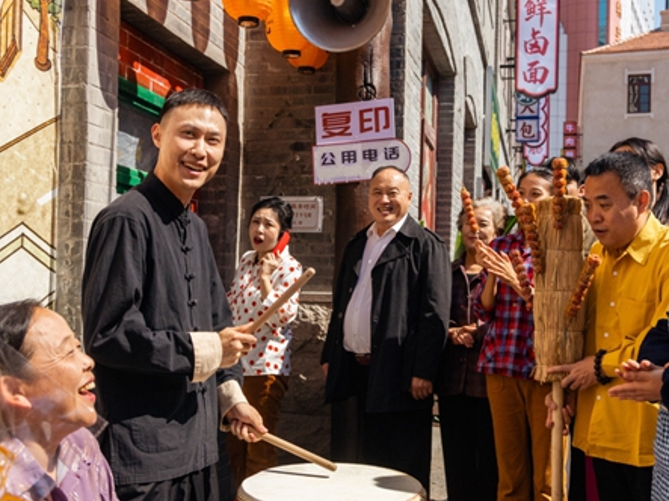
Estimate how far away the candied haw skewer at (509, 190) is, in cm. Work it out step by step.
Edge pixels: (497, 168), (517, 213)
Actual size ≈ 17.7 cm
Size in pixels = √((517 − 497)² + (213 − 168)²) = 49 px
Focal length ≈ 790 px
Depth = focal length × actual size ÷ size in pixels = 790 × 17.7 ÷ 49 = 285.4 cm
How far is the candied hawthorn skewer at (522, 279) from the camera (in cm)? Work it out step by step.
Edge pixels: (514, 248), (532, 309)
Actual size ≈ 25.5 cm
Size in pixels = √((532 − 514)² + (309 − 248)²) = 64 px
Depth = focal length × actual size ÷ size in pixels = 790 × 25.5 ÷ 64 = 314.8 cm
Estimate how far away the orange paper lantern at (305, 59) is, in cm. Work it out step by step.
Edge pixels: (289, 54), (315, 71)
Actual size ≈ 22.8 cm
Size in pixels = √((315 − 289)² + (71 − 54)²) = 31 px
Depth = focal length × actual size ÷ size in pixels = 790 × 22.8 ÷ 31 = 581.0 cm
